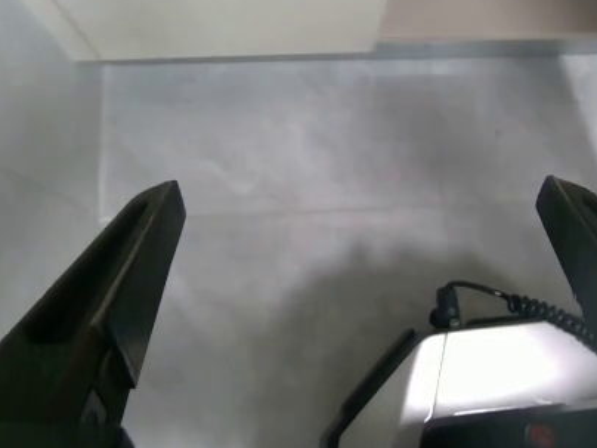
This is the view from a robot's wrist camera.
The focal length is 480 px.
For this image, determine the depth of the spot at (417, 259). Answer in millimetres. Maybe 793 mm.
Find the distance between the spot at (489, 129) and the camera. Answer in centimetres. That's 82.9 cm.
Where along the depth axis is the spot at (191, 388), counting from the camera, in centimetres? I'd say 75.2 cm.
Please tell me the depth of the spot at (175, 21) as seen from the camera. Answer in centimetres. Estimated at 63.2 cm.
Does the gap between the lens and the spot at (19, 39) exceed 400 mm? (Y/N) Y
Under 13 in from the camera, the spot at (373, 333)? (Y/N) N
